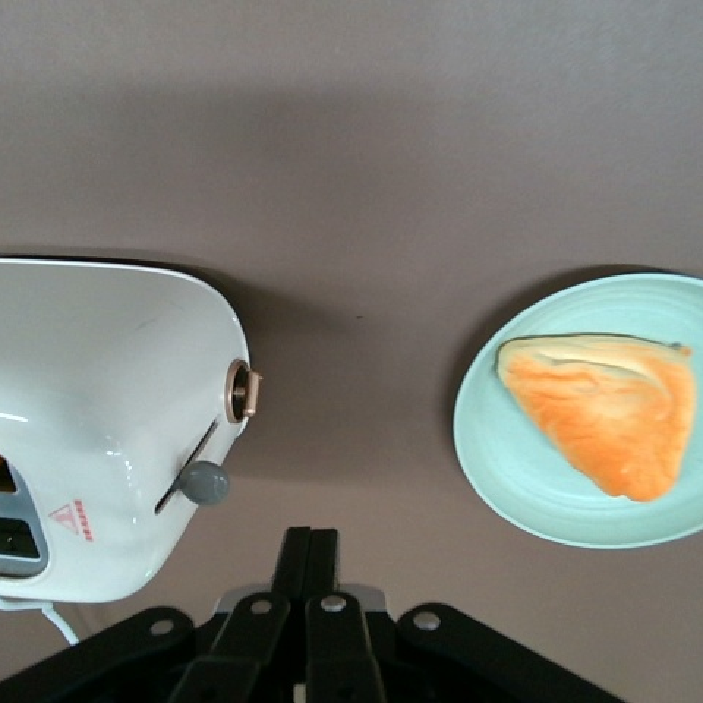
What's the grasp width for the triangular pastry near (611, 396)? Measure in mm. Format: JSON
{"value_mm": 109}
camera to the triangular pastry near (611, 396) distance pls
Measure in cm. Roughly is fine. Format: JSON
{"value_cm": 32}
